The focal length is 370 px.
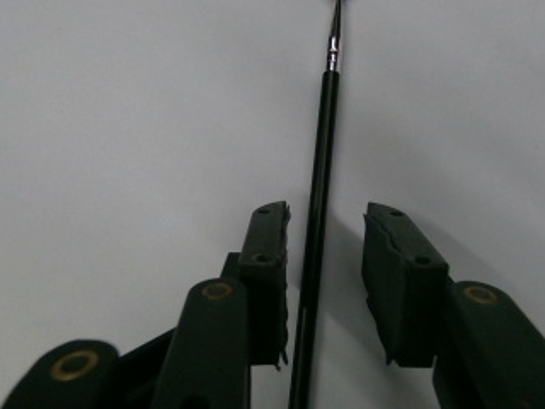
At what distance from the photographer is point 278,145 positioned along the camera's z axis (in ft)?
0.420

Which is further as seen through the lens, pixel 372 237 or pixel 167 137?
pixel 167 137

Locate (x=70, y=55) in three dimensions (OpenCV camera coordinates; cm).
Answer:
(-7.8, -5.8, 14.6)

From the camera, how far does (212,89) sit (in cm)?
13.5

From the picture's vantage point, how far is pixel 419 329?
7.0 cm

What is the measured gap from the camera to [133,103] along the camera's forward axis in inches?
5.47

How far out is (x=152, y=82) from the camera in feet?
0.457

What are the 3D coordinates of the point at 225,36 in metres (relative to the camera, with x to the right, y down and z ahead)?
(-0.017, -0.062, 0.138)

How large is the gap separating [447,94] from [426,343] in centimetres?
8.7

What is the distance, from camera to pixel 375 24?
0.130 meters

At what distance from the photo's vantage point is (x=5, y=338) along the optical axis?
0.132 metres

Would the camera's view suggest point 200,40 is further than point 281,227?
Yes

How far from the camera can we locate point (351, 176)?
4.82 inches

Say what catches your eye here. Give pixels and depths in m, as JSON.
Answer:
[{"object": "thin black brush", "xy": [321, 171], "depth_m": 0.122}]

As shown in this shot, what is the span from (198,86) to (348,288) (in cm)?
8.9

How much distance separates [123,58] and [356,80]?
8.8 cm

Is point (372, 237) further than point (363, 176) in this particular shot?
No

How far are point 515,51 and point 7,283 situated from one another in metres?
0.194
